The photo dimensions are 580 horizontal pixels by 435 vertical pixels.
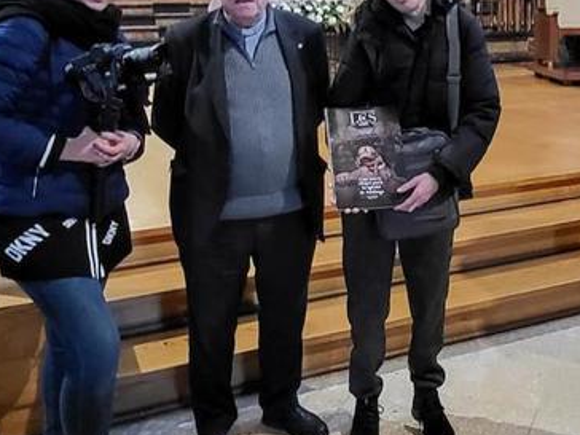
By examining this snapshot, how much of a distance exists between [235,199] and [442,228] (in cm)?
67

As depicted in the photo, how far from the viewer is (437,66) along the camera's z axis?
2.80 m

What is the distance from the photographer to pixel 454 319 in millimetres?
4011

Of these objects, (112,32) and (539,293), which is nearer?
(112,32)

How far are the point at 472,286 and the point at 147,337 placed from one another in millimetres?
1510

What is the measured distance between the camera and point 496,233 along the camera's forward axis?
4.43 meters

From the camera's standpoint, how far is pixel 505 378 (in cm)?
366

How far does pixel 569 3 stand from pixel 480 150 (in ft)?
25.7

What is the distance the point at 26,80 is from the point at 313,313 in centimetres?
193

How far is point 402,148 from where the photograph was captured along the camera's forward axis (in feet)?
9.20

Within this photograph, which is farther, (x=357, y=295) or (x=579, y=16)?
(x=579, y=16)

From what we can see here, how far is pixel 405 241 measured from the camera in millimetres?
3003

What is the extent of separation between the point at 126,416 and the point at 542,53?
25.9 feet

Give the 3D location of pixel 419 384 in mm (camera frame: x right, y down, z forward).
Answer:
(453, 577, 3165)

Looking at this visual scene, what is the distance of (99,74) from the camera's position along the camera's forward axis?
93.8 inches

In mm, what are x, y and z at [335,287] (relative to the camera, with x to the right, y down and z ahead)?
(211, 316, 4159)

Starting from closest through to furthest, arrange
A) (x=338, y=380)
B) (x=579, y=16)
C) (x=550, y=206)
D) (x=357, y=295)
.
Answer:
(x=357, y=295) < (x=338, y=380) < (x=550, y=206) < (x=579, y=16)

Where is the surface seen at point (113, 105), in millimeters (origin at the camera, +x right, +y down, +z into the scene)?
(-456, -294, 2414)

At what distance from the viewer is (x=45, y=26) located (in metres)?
2.42

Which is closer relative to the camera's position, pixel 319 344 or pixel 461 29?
pixel 461 29

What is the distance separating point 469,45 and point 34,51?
4.28 ft

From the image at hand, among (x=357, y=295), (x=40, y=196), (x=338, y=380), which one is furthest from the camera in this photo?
(x=338, y=380)

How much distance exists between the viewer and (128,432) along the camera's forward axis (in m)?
3.39
